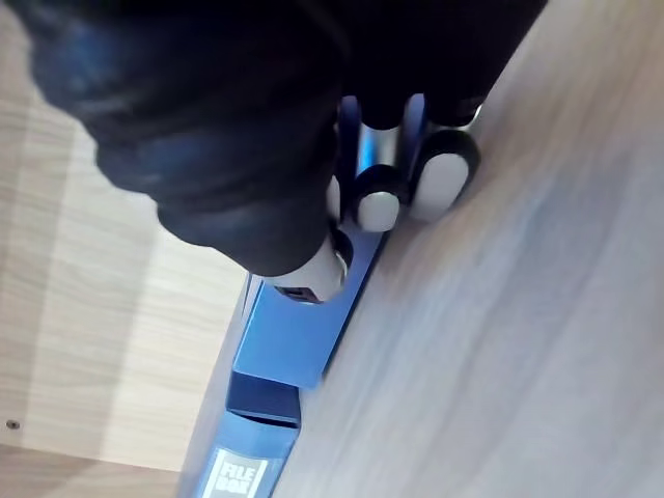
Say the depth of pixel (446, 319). About 4.5 in.
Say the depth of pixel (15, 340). About 13.8 in.
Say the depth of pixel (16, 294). About 13.3 in.
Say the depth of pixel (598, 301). About 2.8 in.
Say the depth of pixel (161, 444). About 16.0 in.
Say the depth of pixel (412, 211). About 4.9 in.
